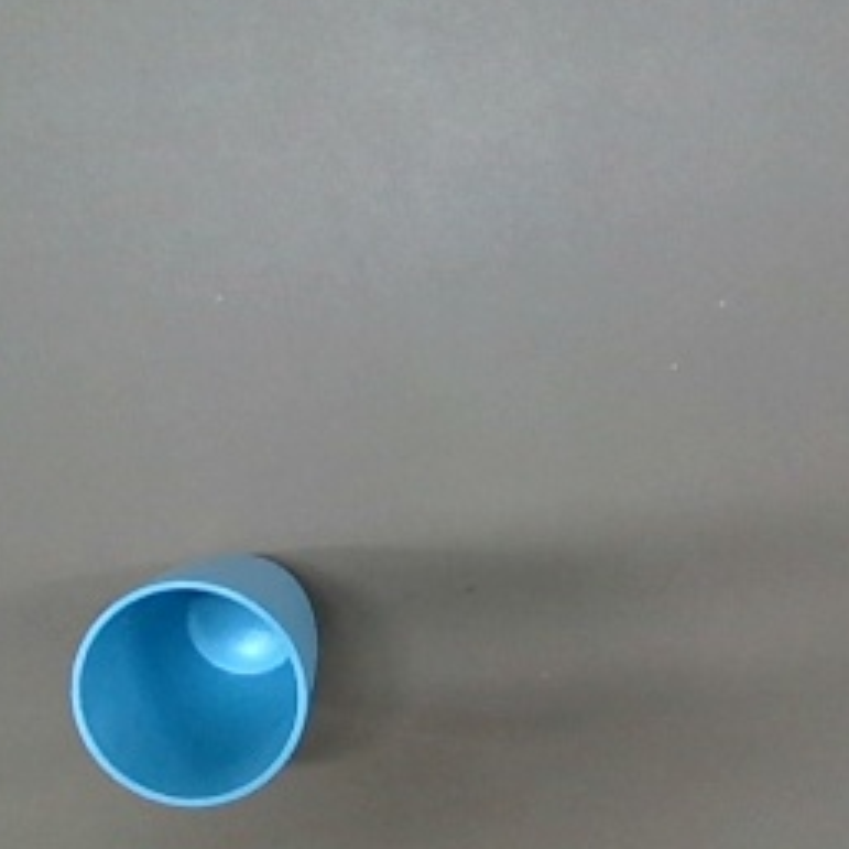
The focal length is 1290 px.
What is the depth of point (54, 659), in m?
0.541
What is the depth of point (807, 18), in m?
0.512
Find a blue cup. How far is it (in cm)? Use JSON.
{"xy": [193, 675], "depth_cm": 51.8}
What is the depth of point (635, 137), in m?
0.517
